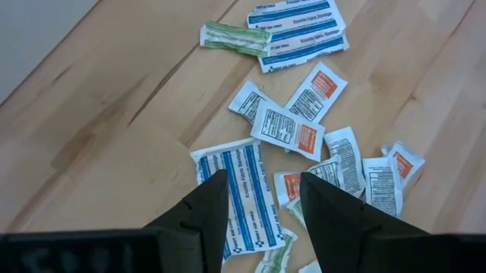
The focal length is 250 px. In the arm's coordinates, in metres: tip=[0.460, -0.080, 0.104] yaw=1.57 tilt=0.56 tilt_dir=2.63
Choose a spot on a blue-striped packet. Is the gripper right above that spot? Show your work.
Blue-striped packet: at (242, 189)
Where the gripper would land: (227, 177)
Gap right in the image ≈ 0.012 m
Gap up in the image ≈ -0.009 m
Image right, in the arm's axes = (cos(yaw), sin(yaw)) = (cos(1.57), sin(1.57)) = (0.001, 1.000)
Image up, in the arm's axes = (-sin(yaw), cos(yaw)) = (-1.000, 0.001)
Move = gap right × image right + gap up × image up = 0.012 × (0.001, 1.000) + (-0.009) × (-1.000, 0.001) = (0.009, 0.012) m
Goal = tip + move = (0.460, -0.080) + (0.009, 0.012) = (0.469, -0.068) m
Length of the move = √(0.009² + 0.012²) = 0.015 m
Lined up (within 0.02 m)? 0.015 < 0.02, so yes
